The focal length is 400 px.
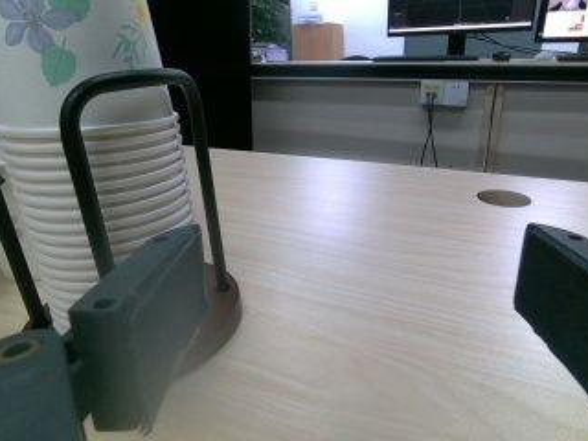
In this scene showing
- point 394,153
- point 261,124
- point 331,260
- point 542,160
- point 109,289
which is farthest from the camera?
point 261,124

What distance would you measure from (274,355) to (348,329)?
0.041m

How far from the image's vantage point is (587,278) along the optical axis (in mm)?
69

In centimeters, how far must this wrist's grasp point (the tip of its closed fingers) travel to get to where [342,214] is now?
24.4

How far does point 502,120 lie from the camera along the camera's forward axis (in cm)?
134.9

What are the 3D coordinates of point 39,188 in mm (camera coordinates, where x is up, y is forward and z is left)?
(12, 160, 97)

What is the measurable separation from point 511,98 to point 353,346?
1413 millimetres

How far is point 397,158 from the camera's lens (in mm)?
1548

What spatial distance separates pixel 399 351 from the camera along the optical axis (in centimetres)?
19.0

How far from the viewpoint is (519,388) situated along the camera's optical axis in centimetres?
16.4

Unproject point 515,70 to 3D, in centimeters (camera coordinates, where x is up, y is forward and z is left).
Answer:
(49.3, 125.0, -72.8)

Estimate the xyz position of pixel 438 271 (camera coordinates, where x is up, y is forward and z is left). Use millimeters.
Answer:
(-33, 256, -95)

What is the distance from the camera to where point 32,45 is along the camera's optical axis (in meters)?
0.146

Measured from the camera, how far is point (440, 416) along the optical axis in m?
0.155

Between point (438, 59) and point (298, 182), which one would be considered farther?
point (438, 59)

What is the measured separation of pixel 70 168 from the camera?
144 mm

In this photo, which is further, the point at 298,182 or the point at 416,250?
the point at 298,182

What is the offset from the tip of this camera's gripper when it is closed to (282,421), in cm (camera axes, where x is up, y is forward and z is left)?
(-7.4, 4.8, 2.3)

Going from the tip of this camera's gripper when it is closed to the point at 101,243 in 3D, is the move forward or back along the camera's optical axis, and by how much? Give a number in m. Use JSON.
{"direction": "forward", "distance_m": 0.044}

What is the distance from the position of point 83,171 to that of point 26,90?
0.122 ft

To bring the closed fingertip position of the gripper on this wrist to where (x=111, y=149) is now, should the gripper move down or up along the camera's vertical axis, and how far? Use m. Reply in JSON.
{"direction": "up", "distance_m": 0.034}

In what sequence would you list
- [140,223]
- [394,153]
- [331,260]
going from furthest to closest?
1. [394,153]
2. [331,260]
3. [140,223]

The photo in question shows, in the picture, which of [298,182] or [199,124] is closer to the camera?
[199,124]

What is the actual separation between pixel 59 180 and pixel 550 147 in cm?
152.3

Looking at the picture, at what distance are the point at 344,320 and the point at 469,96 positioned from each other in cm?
137.9

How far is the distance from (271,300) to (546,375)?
145 millimetres

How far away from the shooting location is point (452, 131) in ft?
4.665
